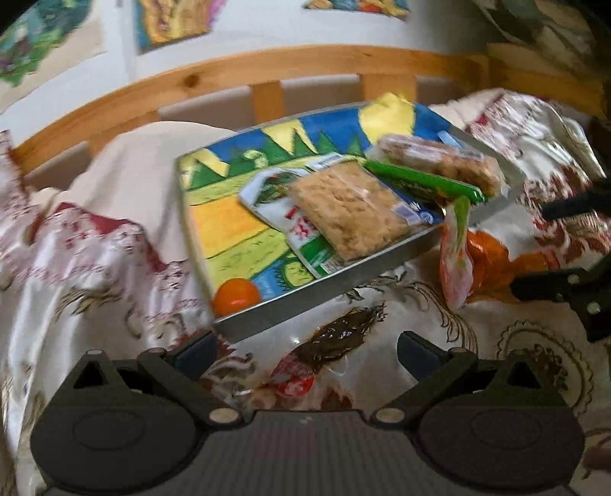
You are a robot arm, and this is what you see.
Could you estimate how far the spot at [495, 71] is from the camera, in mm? Estimated at 419 mm.
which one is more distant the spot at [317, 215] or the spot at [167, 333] I think the spot at [317, 215].
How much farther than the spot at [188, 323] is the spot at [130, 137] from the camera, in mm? The spot at [130, 137] is 96 mm farther back.
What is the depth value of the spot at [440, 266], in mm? 188 mm, roughly.
